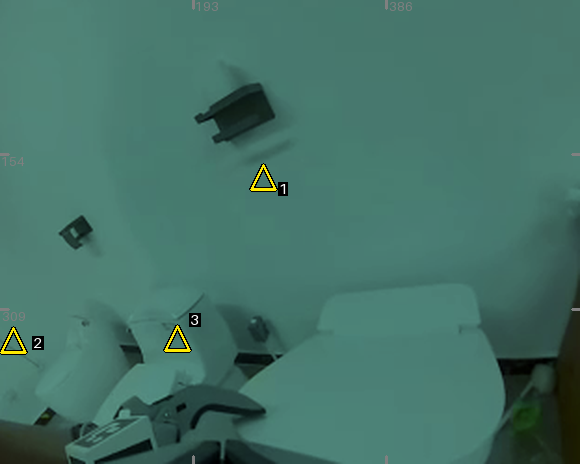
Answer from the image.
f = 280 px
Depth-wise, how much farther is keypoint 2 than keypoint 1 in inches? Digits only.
22.0
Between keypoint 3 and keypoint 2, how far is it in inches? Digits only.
73.3
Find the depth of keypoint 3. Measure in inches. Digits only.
35.0
